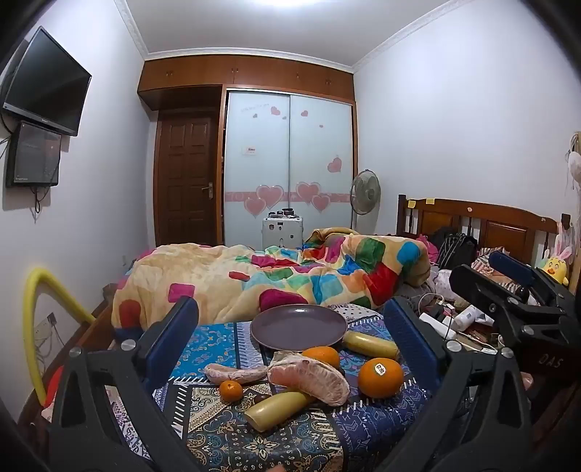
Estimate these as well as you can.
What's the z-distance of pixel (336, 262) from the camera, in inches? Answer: ~41.6 in
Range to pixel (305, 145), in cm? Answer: ~227.2 cm
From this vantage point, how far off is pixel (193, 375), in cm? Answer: ~27.8 cm
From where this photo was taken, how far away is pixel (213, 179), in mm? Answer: ~2629 mm
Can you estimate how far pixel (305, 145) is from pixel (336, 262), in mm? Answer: ~1638 mm
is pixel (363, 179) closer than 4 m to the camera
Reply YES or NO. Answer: YES
